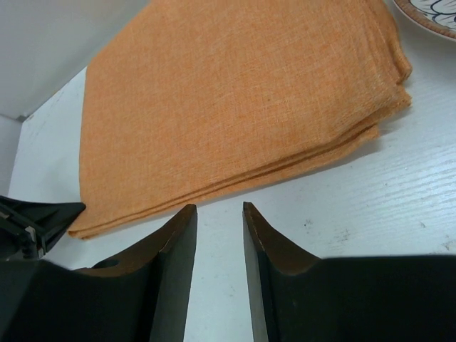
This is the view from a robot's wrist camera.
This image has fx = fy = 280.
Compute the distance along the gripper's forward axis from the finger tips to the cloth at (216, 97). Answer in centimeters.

approx. 19.4 cm

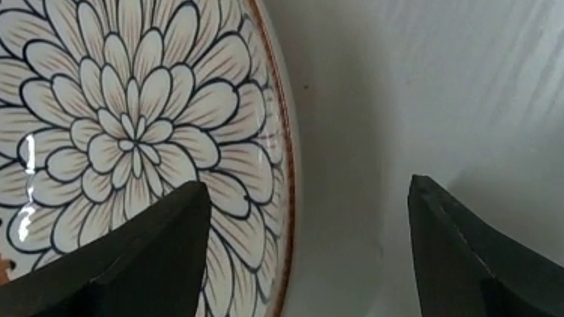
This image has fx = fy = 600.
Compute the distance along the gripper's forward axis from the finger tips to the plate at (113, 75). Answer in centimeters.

approx. 8.3 cm

